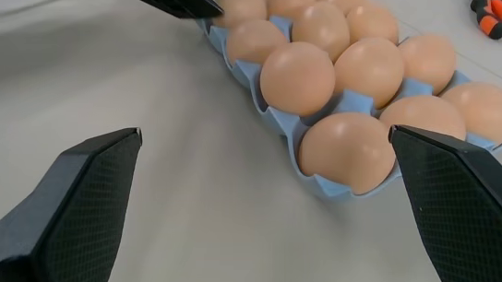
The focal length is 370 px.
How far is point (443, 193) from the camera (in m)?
0.077
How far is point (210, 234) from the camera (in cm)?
16.9
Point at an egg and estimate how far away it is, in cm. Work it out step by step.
Position in the image: (345, 148)
Edge pixels: (305, 132), (392, 166)
Size in the image = √((392 − 305)² + (166 − 132)²) = 93 px
True size ≈ 4.4 cm
Distance = focal length × true size ÷ size in the image = 370 × 4.4 ÷ 93 = 17.5 cm
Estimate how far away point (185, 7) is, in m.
0.249
